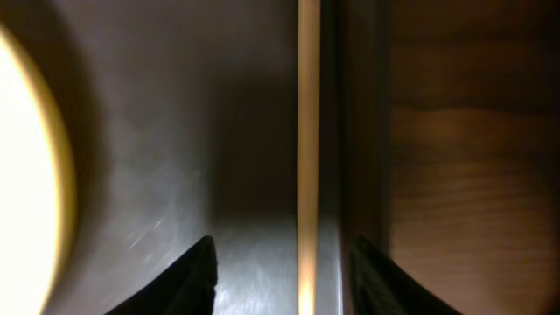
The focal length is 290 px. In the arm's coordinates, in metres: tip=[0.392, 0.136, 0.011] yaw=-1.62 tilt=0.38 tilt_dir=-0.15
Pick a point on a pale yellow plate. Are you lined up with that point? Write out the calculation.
Pale yellow plate: at (38, 191)
Where the gripper would land: (275, 240)
Error right in the picture ≈ -0.087 m
Error up in the picture ≈ 0.022 m
Picture right, in the arm's axes = (cos(yaw), sin(yaw)) = (cos(-1.62), sin(-1.62)) = (-0.049, -0.999)
Picture up, in the arm's axes = (-sin(yaw), cos(yaw)) = (0.999, -0.049)
Move = error right × picture right + error up × picture up = -0.087 × (-0.049, -0.999) + 0.022 × (0.999, -0.049) = (0.026, 0.086) m
New position = tip + move = (0.392, 0.136) + (0.026, 0.086) = (0.418, 0.222) m
Length of the move = √(0.026² + 0.086²) = 0.090 m
Lined up (within 0.02 m)? 0.090 ≥ 0.02, so no
